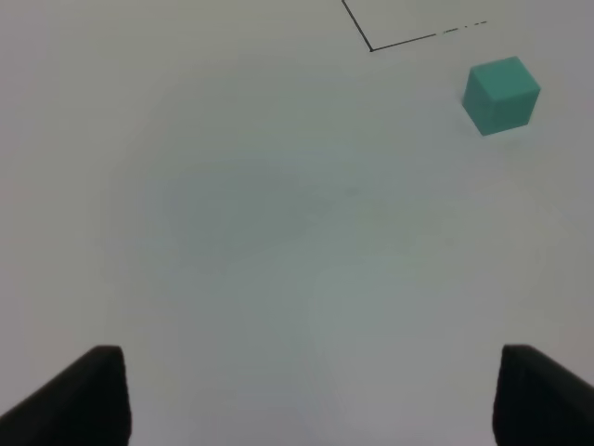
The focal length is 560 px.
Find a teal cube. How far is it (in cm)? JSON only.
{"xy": [501, 96], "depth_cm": 44.1}
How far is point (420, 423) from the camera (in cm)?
34.0
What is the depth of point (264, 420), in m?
0.346
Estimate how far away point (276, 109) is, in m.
0.497
